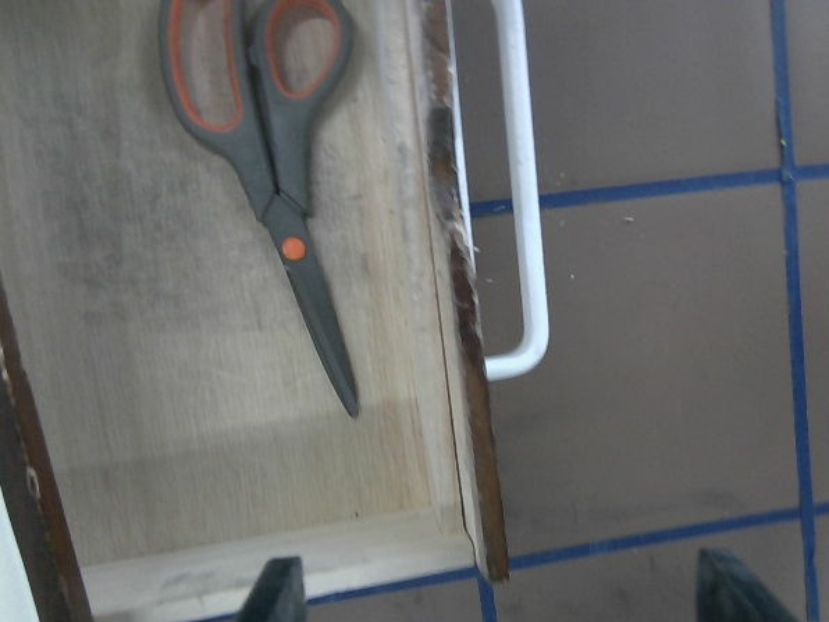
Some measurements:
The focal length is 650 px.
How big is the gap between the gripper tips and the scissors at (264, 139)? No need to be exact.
20 centimeters.
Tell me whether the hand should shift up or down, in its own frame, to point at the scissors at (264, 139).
Up.
